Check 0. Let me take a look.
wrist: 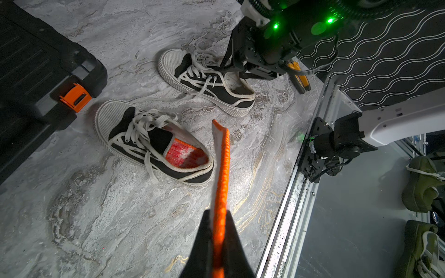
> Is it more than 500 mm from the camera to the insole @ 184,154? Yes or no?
No.
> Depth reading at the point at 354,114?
The point at 354,114 sits about 379 mm away.
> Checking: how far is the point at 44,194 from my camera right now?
I'd estimate 252 mm.
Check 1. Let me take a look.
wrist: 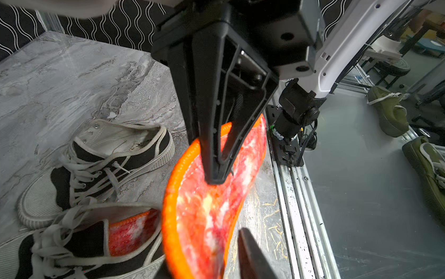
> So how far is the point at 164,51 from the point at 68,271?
Just about 253 mm.
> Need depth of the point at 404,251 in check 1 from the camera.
Depth: 377 mm.
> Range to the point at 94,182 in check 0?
Close to 278 mm.
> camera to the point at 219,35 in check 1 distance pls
Estimated at 82 mm.
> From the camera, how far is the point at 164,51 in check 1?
Estimated at 111 mm.
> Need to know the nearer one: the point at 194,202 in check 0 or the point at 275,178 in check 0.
The point at 194,202 in check 0 is closer.
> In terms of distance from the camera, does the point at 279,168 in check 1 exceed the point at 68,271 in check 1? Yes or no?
Yes.
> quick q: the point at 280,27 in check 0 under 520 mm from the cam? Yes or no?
Yes.
